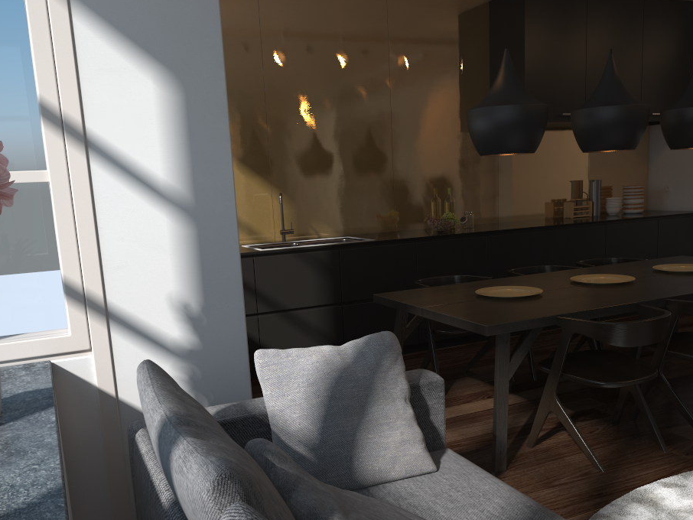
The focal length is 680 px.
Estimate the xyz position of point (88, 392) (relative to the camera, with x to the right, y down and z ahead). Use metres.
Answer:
(-0.83, 0.43, 2.15)

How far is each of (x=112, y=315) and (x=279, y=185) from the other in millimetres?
3268

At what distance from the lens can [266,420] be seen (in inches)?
78.4

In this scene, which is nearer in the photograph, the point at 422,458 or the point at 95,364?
the point at 422,458

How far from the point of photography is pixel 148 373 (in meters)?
1.64

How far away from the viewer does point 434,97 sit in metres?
5.84

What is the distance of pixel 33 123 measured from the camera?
1929cm

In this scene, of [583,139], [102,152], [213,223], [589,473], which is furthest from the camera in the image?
[583,139]

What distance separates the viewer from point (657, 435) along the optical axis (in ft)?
10.2

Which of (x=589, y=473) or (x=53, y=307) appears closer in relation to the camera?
(x=589, y=473)

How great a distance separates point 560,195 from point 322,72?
2.62 m

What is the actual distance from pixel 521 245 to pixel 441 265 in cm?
76

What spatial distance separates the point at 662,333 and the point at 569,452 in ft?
2.31

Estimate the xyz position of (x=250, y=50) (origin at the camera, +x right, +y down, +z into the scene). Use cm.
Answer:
(-71, -155, 517)

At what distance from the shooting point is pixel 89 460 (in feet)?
7.11

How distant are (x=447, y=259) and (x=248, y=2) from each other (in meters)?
2.40

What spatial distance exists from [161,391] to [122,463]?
838mm

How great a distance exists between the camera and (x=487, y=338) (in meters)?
5.47

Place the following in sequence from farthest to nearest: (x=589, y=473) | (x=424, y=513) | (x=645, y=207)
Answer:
(x=645, y=207), (x=589, y=473), (x=424, y=513)

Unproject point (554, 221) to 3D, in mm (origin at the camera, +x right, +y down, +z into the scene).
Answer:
(1844, -340, 6027)

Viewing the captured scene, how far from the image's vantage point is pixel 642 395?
3.24m

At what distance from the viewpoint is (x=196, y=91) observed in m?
2.23

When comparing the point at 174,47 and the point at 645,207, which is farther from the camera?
the point at 645,207
